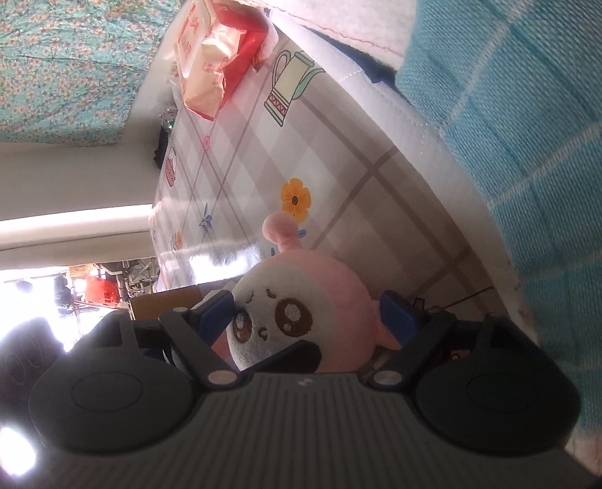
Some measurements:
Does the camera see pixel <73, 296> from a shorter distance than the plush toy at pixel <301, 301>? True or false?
false
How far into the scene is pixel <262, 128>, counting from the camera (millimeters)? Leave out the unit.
248
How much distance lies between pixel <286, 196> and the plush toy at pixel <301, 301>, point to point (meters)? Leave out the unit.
0.128
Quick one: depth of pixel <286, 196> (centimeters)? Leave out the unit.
23.5
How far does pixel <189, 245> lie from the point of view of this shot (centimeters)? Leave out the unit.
42.0
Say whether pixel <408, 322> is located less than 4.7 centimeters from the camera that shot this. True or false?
false
